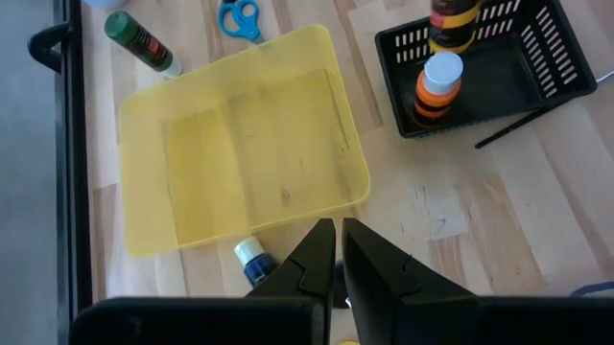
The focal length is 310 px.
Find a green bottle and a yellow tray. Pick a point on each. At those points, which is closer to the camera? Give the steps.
Green bottle: pixel (125, 30), depth: about 33.7 cm
Yellow tray: pixel (244, 159), depth: about 37.2 cm
Comparison: 33.7 < 37.2
Answer: green bottle
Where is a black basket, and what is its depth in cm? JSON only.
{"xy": [528, 72], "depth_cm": 30.5}
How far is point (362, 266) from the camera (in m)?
0.082
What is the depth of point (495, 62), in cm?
31.6
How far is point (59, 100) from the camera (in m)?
0.460
